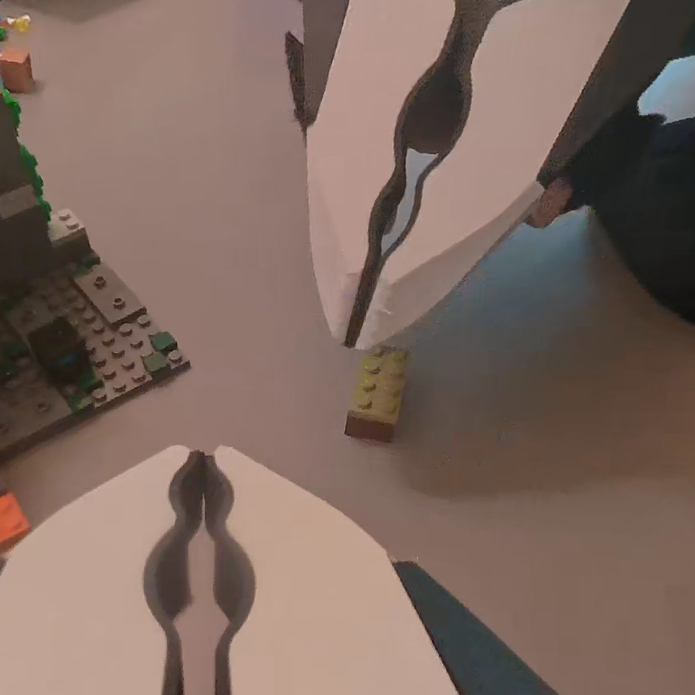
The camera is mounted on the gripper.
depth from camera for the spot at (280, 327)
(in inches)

10.4

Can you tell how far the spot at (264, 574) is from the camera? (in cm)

8.7

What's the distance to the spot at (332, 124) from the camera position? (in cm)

18.9

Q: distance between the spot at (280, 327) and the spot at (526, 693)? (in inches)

7.9

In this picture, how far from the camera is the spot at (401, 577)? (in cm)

9.2

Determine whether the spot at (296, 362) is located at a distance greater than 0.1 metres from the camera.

yes

